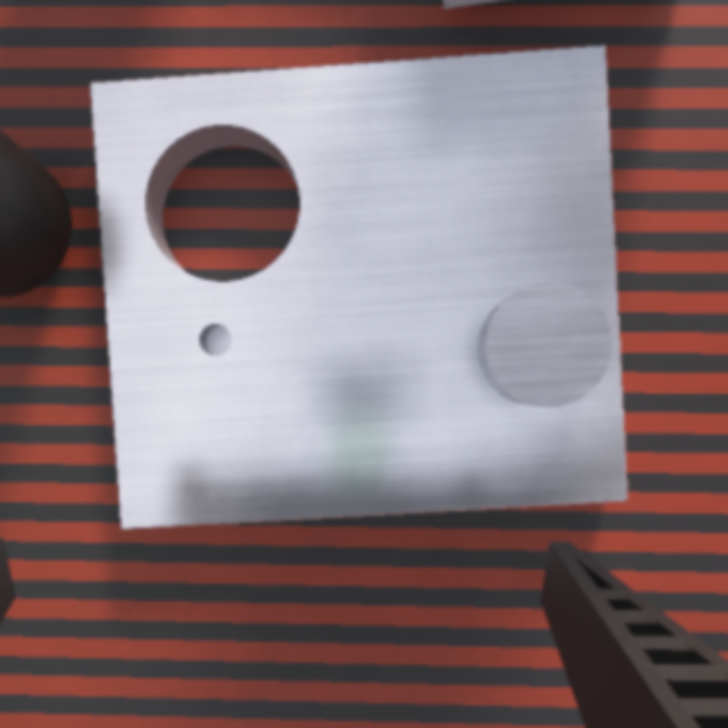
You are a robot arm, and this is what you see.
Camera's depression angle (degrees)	88°
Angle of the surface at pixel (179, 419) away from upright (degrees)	90°
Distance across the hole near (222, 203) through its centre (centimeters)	4 centimetres
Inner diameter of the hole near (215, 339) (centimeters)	1 centimetre
